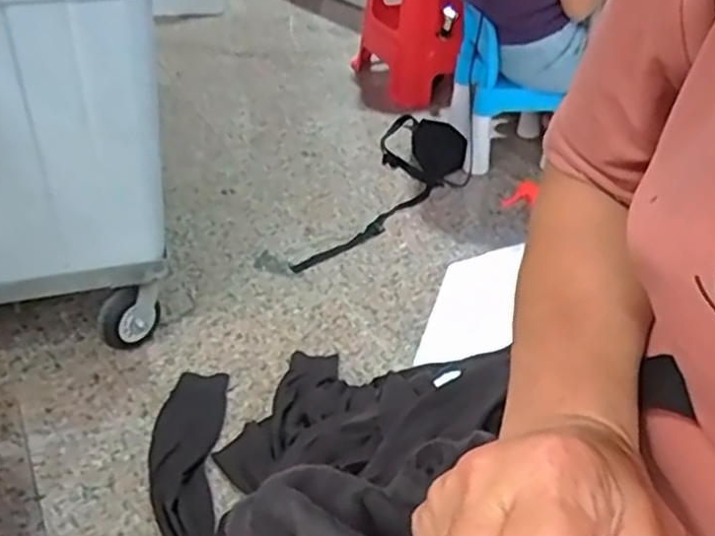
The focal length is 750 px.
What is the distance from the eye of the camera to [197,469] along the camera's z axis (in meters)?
1.112

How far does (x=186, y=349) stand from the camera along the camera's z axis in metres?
1.337

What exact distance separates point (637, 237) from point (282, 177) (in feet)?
5.179

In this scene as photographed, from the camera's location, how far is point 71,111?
107.6 cm

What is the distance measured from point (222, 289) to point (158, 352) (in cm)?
19.7

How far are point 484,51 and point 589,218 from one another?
4.829 feet

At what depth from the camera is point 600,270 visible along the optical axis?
324 mm

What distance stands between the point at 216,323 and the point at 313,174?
562 mm

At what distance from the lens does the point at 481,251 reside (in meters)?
1.579

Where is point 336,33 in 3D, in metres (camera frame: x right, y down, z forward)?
(-0.073, -0.837, 2.658)

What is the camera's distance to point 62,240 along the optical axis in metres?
1.182

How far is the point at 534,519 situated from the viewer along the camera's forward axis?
197mm

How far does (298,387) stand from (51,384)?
1.340ft

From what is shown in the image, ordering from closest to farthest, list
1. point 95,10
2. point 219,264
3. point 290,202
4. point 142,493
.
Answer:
point 95,10 < point 142,493 < point 219,264 < point 290,202

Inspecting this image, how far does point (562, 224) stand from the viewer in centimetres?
35.1

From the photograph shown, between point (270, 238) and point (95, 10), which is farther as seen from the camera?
point (270, 238)

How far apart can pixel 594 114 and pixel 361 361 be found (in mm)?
1035

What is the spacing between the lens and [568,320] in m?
0.307

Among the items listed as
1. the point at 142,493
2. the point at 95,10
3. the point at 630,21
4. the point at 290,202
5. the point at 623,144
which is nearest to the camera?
the point at 630,21

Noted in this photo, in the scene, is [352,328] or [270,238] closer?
[352,328]

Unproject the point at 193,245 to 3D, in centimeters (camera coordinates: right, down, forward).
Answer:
(-34.4, -4.7, 158.7)

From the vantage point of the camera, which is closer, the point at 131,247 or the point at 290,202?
the point at 131,247

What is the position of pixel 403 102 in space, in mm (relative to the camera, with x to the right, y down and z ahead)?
(134, -476, 2145)
